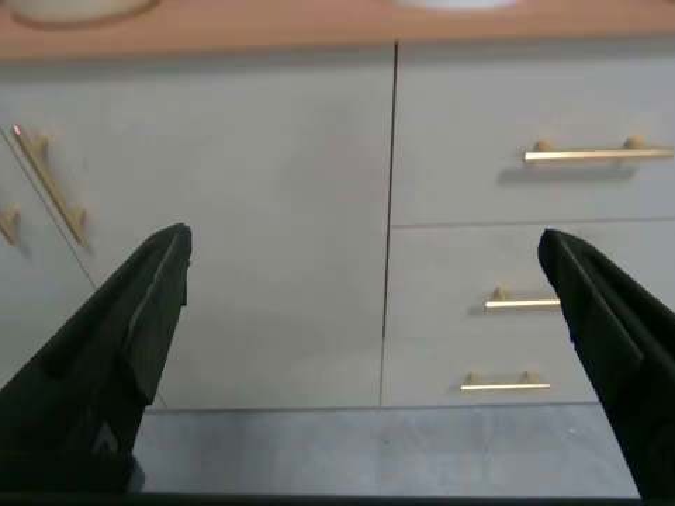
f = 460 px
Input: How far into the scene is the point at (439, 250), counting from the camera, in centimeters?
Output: About 50 cm.
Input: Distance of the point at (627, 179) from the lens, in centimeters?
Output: It's 45 cm away.
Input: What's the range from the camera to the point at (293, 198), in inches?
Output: Estimated at 18 in.
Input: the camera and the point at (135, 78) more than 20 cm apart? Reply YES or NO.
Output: YES
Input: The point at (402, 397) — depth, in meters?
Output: Maybe 0.73 m.
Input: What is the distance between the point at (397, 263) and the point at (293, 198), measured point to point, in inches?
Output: Approximately 6 in.
